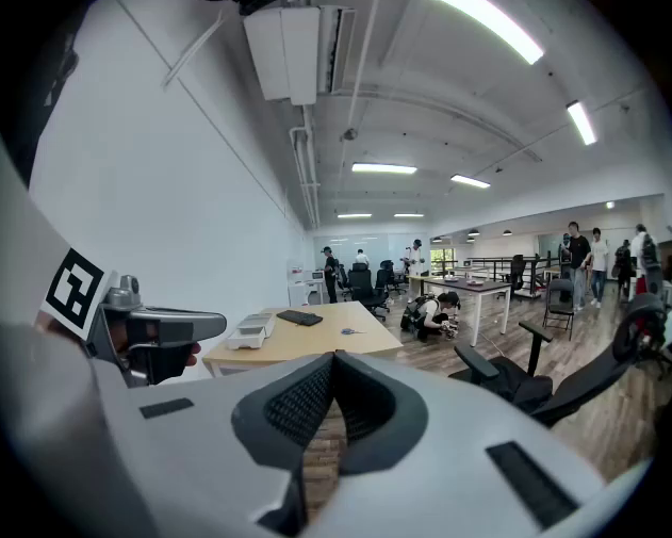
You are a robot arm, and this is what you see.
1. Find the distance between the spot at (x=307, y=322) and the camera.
Approximately 1.07 m.
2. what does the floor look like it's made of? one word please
wood
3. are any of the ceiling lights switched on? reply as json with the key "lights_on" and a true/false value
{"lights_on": true}
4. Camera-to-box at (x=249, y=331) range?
Approximately 0.85 m.
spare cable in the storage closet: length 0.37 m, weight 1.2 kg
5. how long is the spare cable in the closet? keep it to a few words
0.37 m long
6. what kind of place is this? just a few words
a large open office or workspace
